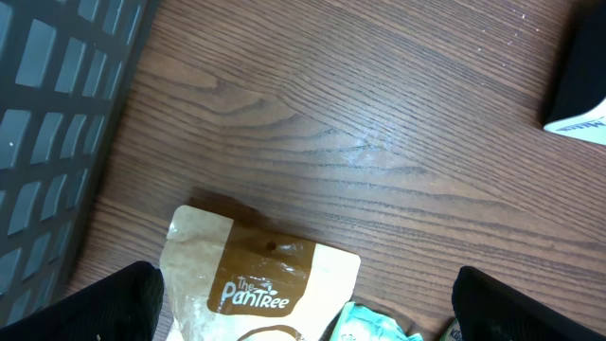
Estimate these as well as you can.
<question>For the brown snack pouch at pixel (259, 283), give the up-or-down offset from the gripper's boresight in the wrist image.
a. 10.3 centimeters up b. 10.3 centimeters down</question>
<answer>b. 10.3 centimeters down</answer>
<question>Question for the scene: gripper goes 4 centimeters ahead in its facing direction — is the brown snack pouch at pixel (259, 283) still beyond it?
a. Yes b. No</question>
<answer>a. Yes</answer>
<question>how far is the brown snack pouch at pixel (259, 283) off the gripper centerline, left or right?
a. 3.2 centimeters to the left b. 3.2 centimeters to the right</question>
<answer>a. 3.2 centimeters to the left</answer>
